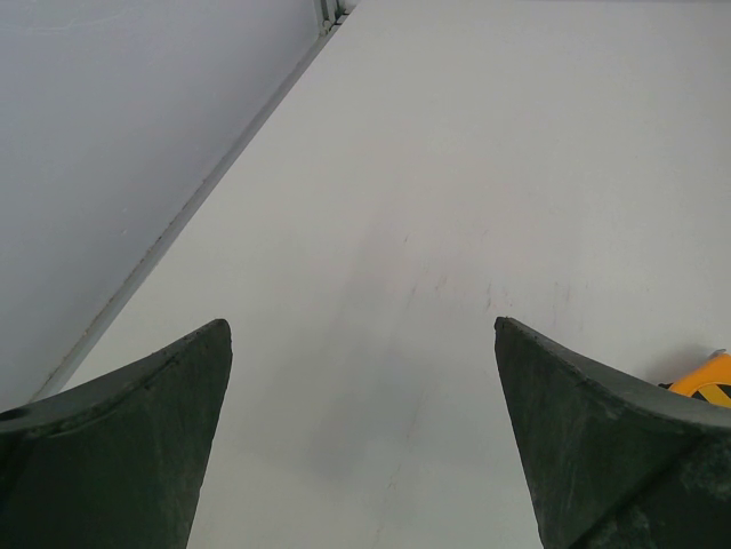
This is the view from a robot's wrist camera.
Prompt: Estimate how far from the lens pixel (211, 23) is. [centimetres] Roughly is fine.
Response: roughly 42 cm

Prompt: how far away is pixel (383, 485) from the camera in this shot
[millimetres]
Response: roughly 224 mm

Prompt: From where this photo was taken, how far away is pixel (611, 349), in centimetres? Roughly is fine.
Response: roughly 25 cm

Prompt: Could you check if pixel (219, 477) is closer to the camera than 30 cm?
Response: yes

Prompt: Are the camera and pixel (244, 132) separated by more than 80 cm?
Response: no

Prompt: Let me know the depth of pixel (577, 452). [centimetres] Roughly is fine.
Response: roughly 9 cm

